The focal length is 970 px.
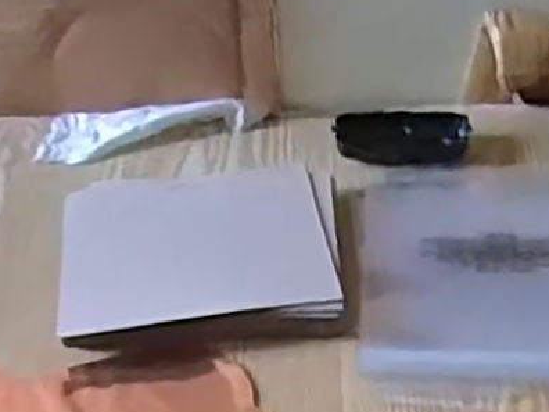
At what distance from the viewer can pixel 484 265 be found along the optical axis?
27.95 inches

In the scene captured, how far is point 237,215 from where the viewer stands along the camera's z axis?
74.7 cm

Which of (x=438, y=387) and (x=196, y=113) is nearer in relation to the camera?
(x=438, y=387)

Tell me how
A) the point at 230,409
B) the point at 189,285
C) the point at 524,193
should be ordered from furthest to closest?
the point at 524,193 > the point at 189,285 > the point at 230,409

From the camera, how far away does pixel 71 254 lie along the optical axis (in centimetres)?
71.8

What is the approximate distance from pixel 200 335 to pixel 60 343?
98mm

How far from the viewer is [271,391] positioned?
62.2 centimetres

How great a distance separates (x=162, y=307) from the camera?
68.4 cm

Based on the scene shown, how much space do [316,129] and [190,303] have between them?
259 mm

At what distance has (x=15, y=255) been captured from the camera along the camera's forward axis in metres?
0.76

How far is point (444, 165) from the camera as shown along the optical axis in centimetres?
82.0

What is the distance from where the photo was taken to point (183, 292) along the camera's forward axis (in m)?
0.69

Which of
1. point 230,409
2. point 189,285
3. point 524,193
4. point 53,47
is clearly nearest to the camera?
point 230,409

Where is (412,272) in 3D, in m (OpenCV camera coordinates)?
(0.099, 0.048, 0.707)

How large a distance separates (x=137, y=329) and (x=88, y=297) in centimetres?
4.5

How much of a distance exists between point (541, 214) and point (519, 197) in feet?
0.10

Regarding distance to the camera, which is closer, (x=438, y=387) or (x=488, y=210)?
(x=438, y=387)

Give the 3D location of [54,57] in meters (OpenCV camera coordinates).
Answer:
(-0.205, -0.138, 0.898)

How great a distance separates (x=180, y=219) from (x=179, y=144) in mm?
143

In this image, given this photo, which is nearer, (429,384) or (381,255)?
(429,384)

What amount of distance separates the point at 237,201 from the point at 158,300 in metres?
0.11

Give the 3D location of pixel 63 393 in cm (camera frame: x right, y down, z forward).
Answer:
(-14.0, 12.4, 63.4)

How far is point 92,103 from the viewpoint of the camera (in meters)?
0.94
